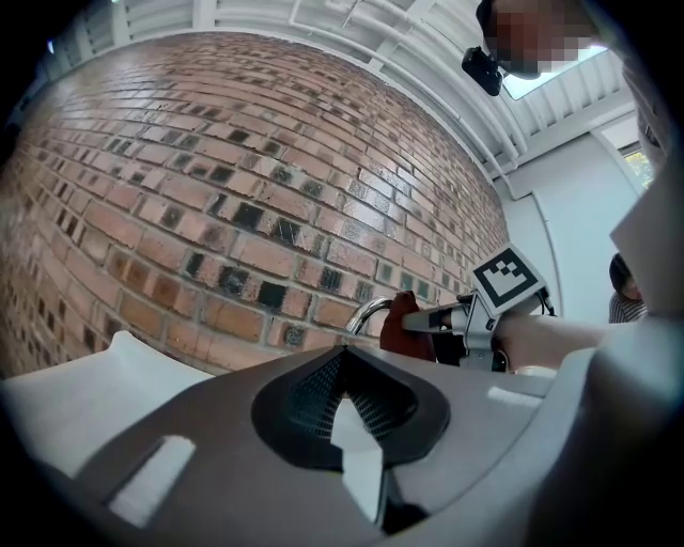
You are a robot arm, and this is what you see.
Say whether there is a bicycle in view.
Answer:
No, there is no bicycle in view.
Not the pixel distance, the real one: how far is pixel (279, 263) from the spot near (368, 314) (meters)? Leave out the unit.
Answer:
0.180
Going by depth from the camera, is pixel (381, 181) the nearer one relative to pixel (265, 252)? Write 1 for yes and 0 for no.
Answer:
0
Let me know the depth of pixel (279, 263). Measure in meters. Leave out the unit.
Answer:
0.283
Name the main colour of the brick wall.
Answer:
The brick wall is mainly reddish-brown.
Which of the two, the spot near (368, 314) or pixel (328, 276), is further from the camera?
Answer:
pixel (328, 276)
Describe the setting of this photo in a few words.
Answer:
Indoors, beside a brick wall
